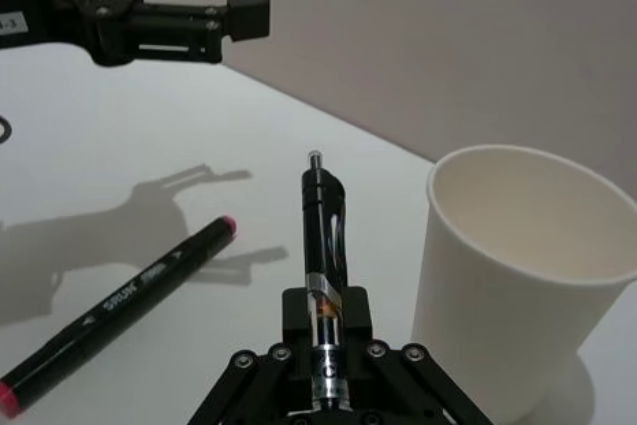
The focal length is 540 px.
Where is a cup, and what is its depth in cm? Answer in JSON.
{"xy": [533, 289], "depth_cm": 18.4}
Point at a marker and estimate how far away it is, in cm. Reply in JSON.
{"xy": [111, 316], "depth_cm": 26.9}
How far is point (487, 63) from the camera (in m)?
0.40
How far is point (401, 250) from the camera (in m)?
0.36
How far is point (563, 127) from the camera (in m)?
0.38
